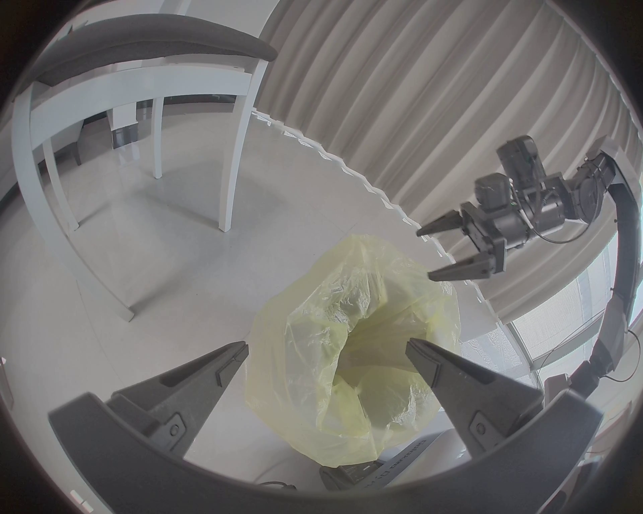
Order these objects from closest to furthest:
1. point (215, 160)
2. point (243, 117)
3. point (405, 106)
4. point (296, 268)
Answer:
point (243, 117), point (296, 268), point (215, 160), point (405, 106)

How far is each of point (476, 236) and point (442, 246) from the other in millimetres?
1231

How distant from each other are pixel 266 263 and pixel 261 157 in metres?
0.665

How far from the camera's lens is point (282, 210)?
2.068 ft

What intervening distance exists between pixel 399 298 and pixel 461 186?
3.918 ft

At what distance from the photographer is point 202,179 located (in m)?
0.537

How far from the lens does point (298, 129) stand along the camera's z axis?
1291 mm

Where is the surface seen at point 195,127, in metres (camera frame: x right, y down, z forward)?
(-0.775, -0.781, 0.739)

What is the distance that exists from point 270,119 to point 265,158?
2.931ft

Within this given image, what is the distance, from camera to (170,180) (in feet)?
1.524

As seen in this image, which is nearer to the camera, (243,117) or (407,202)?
(243,117)

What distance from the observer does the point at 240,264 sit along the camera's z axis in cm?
43.2

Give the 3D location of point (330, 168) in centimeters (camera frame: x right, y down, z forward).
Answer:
(4.6, -61.1, 112.4)

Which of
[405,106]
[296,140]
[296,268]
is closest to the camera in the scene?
[296,268]

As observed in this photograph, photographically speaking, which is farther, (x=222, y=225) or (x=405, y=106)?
(x=405, y=106)

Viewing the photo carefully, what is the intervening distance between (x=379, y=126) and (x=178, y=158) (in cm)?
119.8

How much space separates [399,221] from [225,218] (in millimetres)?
1044

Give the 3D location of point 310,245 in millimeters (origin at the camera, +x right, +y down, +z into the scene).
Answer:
(-43, -38, 593)

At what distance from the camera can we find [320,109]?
1.088 metres

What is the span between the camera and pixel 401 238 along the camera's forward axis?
965 mm

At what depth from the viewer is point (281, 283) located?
457 mm

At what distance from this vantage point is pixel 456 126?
0.734m

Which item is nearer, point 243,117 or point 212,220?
point 243,117
